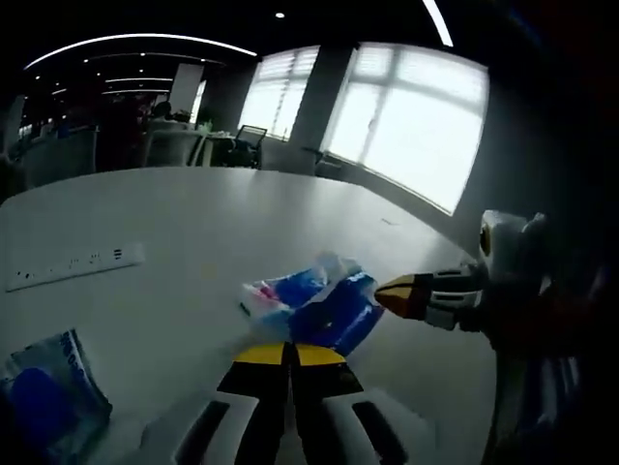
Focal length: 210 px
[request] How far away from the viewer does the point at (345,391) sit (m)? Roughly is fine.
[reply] 0.06 metres
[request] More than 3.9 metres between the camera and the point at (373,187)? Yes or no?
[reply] no
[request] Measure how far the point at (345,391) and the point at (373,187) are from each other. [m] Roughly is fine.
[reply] 2.15 metres
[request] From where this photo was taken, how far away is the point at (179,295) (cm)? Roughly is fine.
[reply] 22 centimetres
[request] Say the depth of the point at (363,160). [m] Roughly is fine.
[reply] 2.07 metres
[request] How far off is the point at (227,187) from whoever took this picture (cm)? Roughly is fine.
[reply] 55 centimetres
